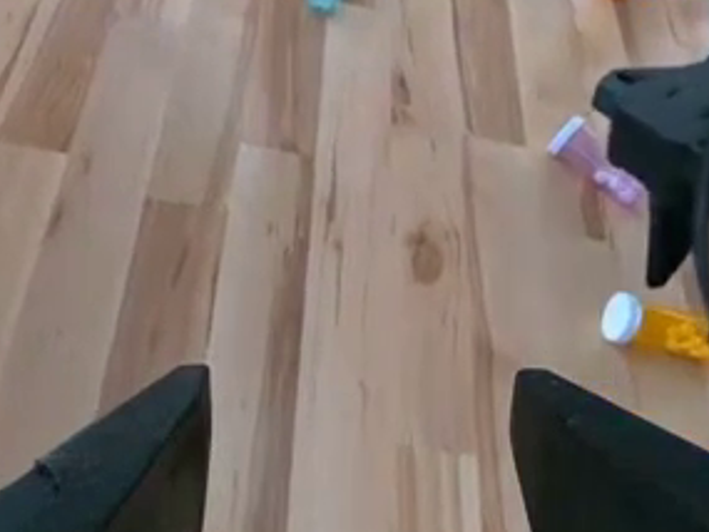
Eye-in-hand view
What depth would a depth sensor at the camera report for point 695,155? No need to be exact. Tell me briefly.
That's 35 centimeters.
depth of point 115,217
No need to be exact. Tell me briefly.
Point 115,217 sits about 40 centimeters away.
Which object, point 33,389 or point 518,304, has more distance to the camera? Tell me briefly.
Point 518,304 is the more distant one.
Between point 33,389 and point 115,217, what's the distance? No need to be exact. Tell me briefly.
roughly 10 centimeters
